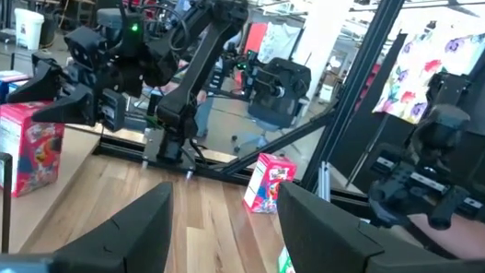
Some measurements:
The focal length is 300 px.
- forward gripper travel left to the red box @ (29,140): 27 cm
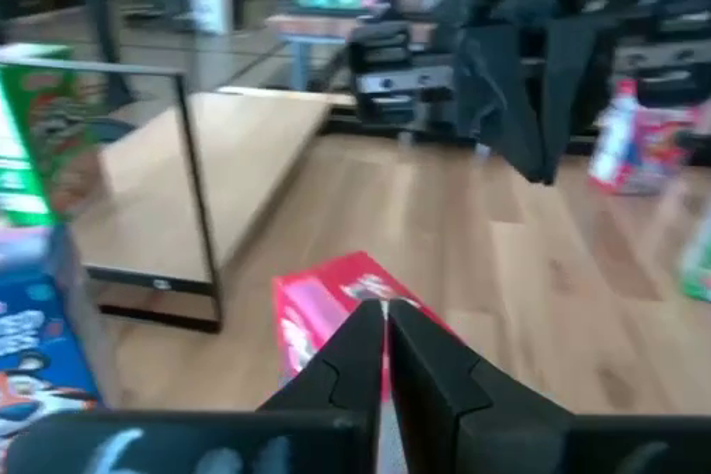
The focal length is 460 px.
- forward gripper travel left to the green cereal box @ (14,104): 21 cm
